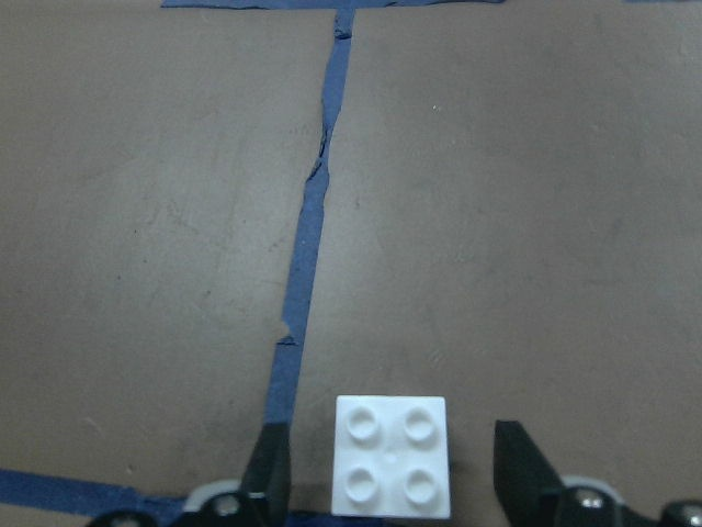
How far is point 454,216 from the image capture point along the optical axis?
0.198 m

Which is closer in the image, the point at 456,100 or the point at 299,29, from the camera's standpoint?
the point at 456,100

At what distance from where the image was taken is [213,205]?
213 millimetres

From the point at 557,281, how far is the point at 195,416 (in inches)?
5.30

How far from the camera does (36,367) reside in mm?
188

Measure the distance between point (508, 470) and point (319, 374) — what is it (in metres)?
0.067

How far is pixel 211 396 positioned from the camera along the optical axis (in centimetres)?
17.6

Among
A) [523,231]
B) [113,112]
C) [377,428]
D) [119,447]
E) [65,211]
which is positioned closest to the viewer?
[377,428]

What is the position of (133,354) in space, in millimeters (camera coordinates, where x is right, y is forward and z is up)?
(-80, 186, -33)

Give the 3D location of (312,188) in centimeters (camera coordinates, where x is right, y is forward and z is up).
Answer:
(-1.7, 21.2, 3.1)

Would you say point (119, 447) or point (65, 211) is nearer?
point (119, 447)

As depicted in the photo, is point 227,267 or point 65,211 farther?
point 65,211

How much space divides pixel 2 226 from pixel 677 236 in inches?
10.70

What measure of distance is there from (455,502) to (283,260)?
0.103 m

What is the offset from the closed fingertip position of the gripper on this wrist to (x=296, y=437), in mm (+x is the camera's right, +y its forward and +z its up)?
(-30, 7, 1)

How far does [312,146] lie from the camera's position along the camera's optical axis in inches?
8.73

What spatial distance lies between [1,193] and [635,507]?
27.4 cm

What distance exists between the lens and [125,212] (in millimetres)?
216

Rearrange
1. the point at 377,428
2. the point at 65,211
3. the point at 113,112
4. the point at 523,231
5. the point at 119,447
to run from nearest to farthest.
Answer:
the point at 377,428
the point at 119,447
the point at 523,231
the point at 65,211
the point at 113,112

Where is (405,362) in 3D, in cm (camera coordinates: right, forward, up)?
(1.8, 17.4, -3.4)

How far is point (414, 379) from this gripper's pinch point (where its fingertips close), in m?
0.024

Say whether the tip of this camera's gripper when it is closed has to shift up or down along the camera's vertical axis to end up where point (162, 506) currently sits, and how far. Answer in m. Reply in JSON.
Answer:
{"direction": "down", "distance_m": 0.019}

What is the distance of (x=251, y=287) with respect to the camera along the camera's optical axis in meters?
0.194

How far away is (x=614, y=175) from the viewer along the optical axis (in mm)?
199

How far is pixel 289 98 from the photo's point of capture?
0.236 meters

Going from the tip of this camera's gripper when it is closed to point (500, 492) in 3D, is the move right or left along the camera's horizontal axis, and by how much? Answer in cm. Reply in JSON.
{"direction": "right", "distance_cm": 3.0}

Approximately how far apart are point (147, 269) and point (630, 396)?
179 mm
